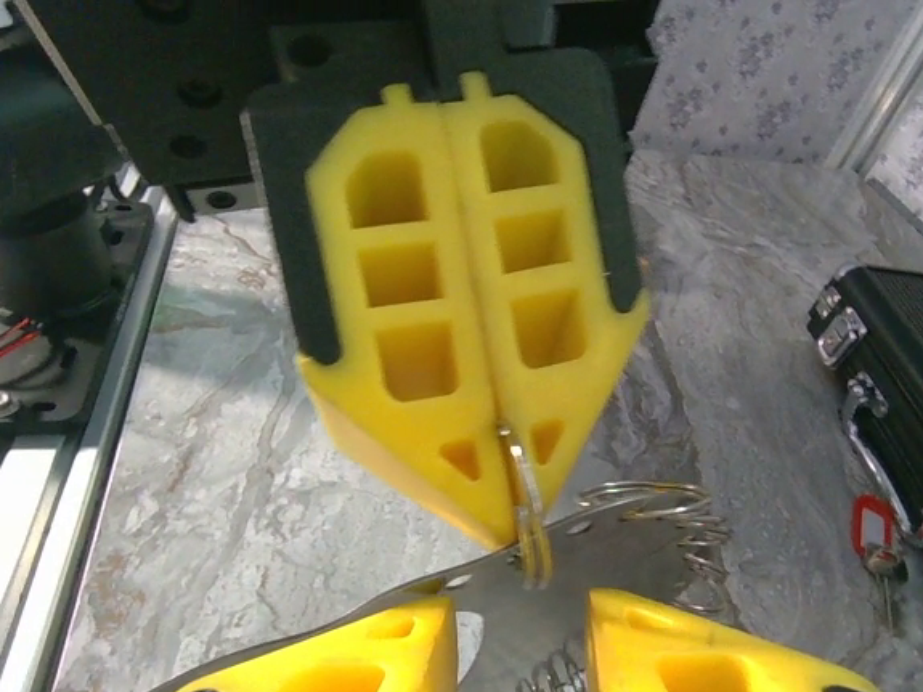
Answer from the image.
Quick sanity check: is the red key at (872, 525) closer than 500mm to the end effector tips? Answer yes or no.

yes

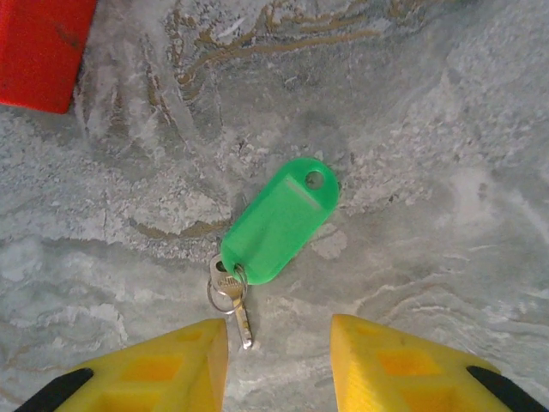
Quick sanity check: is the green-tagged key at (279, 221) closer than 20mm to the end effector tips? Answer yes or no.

no

